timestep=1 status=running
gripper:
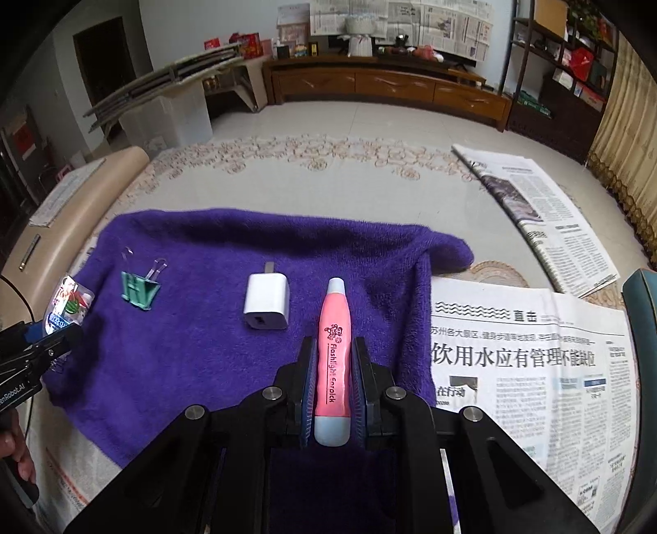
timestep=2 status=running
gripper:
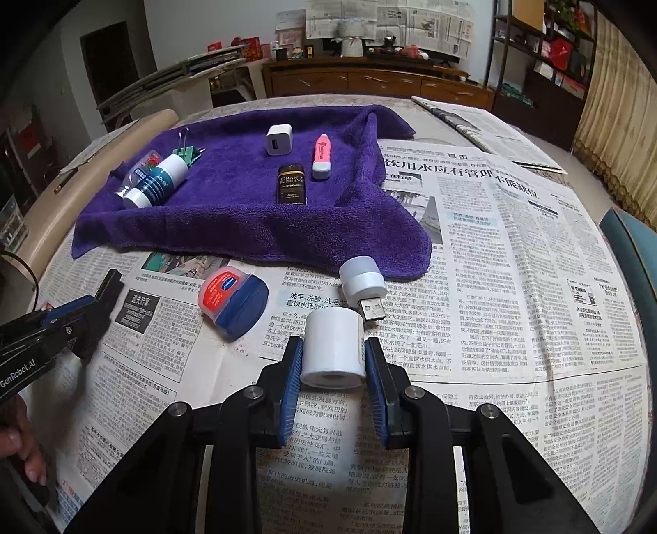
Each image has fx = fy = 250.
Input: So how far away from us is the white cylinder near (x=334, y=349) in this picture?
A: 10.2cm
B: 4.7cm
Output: A: 10.2cm
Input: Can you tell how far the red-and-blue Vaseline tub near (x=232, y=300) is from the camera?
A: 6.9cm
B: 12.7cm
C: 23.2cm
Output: B: 12.7cm
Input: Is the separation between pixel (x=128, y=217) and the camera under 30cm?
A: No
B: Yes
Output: B: Yes
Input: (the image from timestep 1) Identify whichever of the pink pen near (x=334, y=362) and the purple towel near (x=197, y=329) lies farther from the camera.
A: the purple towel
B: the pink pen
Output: A: the purple towel
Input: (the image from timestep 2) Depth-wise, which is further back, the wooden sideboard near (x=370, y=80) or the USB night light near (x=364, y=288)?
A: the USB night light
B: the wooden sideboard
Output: B: the wooden sideboard
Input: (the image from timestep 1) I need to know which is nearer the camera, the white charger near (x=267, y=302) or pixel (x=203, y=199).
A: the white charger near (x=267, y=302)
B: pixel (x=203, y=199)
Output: A: the white charger near (x=267, y=302)
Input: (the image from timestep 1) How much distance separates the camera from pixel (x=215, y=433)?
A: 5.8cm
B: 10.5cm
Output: A: 5.8cm
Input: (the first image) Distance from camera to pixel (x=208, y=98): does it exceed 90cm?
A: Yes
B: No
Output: A: Yes
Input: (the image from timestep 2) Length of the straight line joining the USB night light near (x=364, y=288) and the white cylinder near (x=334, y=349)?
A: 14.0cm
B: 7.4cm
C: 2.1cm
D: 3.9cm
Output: D: 3.9cm
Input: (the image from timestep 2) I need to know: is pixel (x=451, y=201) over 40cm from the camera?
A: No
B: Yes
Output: A: No
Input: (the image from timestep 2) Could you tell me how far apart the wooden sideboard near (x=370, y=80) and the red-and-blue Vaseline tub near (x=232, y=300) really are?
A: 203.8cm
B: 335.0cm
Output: A: 203.8cm
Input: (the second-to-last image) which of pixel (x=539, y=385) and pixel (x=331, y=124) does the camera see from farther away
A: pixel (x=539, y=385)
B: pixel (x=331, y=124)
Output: B: pixel (x=331, y=124)
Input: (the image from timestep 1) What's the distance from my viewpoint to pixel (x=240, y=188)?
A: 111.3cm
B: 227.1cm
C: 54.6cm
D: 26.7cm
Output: D: 26.7cm
